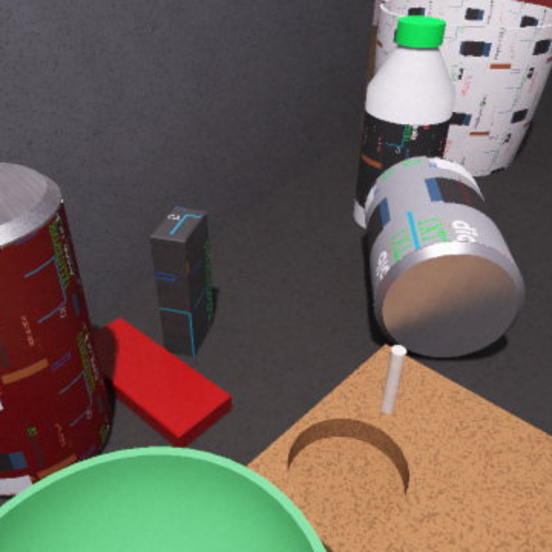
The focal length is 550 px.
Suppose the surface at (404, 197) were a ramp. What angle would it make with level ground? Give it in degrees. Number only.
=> 34
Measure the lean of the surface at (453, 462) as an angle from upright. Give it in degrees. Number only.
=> 90
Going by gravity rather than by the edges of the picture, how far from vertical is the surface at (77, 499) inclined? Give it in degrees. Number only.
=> 11
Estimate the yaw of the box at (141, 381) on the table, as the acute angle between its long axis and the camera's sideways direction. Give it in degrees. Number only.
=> 41
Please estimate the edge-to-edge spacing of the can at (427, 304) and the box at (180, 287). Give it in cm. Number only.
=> 9
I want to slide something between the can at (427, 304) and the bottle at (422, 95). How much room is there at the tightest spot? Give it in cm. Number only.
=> 2
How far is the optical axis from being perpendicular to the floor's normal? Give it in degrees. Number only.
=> 35
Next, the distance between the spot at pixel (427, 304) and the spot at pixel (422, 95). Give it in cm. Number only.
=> 15
